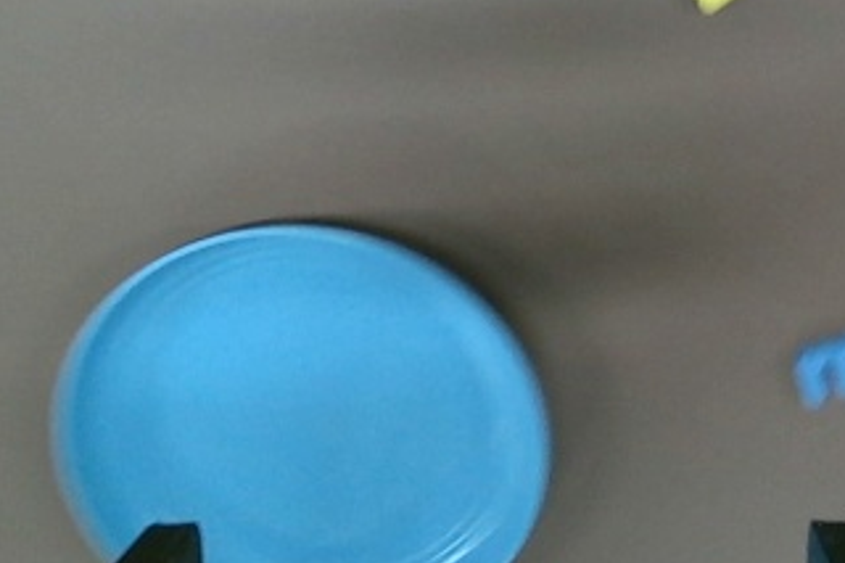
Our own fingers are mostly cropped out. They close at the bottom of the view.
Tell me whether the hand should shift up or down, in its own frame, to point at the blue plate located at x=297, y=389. Down.
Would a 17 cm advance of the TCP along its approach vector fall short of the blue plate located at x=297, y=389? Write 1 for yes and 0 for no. 1
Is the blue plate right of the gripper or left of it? Left.
